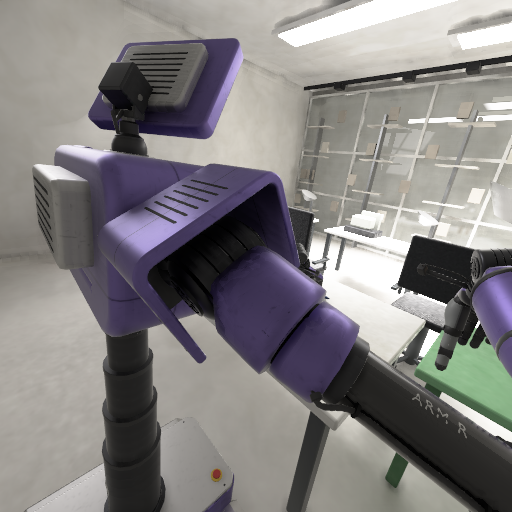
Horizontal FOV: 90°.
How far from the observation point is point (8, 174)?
119.85 inches

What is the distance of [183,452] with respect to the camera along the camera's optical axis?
1107 millimetres

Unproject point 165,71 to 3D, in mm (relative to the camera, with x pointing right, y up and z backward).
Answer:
(-195, 398, -549)

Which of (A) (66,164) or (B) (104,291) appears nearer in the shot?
(B) (104,291)

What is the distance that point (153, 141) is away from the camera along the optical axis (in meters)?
4.014

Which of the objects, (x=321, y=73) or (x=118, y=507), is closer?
(x=118, y=507)

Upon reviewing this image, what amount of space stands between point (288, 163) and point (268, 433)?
5.837m

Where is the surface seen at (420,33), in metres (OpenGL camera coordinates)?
(2.059, 2.785, -3.187)

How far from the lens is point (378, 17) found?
2.745m

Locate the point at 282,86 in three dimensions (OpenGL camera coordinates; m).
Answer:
(0.560, 3.581, -5.380)

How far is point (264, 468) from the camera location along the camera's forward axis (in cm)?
133.3

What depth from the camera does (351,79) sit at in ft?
16.329

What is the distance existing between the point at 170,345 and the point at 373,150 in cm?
490.9

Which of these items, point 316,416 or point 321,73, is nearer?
point 316,416

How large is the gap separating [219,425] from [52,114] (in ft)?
12.891

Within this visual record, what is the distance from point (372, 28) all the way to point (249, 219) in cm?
421.5

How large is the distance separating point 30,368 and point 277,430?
1.714 metres

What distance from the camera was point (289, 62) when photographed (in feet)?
14.861

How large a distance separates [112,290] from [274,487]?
4.687ft

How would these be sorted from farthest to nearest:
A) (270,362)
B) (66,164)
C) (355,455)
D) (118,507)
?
(355,455) > (118,507) > (66,164) > (270,362)

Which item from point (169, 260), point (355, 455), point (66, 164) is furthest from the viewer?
point (355, 455)

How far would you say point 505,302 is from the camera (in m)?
0.422

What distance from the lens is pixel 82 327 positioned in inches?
86.51
